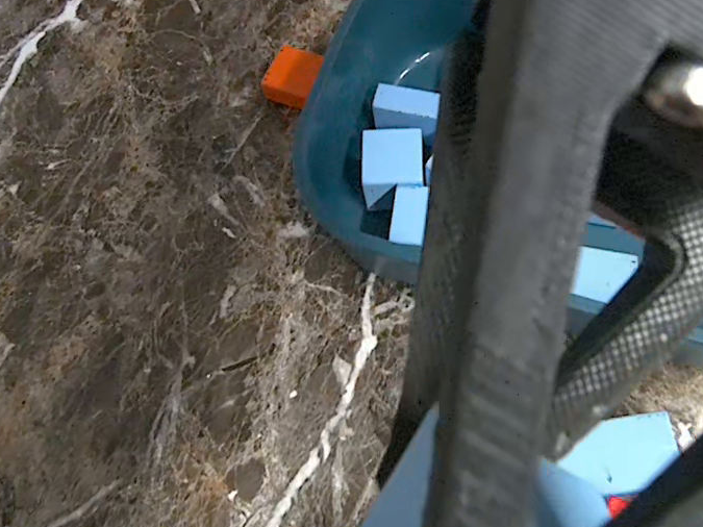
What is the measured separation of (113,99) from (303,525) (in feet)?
0.811

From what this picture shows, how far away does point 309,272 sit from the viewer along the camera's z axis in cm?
36.4

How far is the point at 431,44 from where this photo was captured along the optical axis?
0.383 m

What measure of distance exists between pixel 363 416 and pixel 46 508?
13.9 cm

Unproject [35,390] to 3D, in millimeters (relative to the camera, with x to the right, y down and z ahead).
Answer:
(-142, 52, 361)

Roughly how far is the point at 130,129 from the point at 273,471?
0.646 feet

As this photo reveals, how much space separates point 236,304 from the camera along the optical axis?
1.188 ft

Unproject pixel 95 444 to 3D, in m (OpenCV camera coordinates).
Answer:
(-0.111, 0.073, 0.347)

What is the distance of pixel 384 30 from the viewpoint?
0.369 metres

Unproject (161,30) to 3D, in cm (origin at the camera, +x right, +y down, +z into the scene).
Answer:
(-11.2, -13.4, 43.7)

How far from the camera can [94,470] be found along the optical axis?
34.2 cm

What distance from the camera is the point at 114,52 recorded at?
43.5cm

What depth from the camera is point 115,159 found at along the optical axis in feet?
1.330

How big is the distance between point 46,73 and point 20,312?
140 mm

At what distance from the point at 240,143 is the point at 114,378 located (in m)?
0.129

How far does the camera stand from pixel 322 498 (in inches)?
12.70

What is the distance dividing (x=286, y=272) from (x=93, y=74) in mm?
173

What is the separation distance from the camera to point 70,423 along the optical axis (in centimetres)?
35.2
